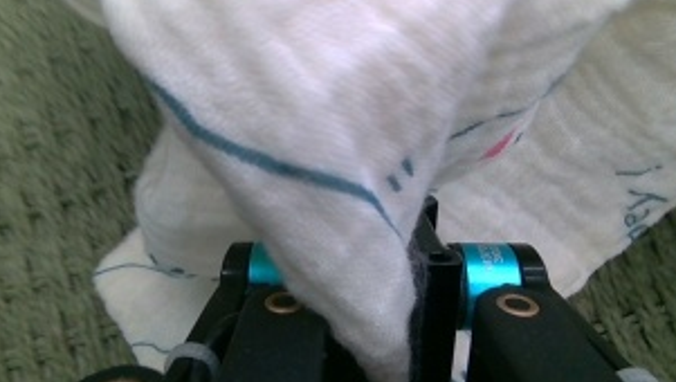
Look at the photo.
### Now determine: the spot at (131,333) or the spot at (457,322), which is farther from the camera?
The spot at (131,333)

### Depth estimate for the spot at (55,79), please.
0.16 metres

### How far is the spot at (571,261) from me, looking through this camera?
0.14 metres

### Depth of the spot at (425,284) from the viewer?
0.08 metres

